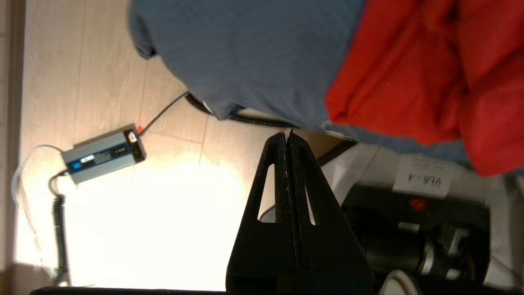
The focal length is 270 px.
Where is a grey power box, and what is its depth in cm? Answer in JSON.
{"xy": [102, 153], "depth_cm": 79.1}
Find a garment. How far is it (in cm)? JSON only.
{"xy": [409, 73], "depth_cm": 17.1}
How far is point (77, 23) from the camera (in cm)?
73.3
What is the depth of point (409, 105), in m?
0.184
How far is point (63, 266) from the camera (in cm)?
88.9
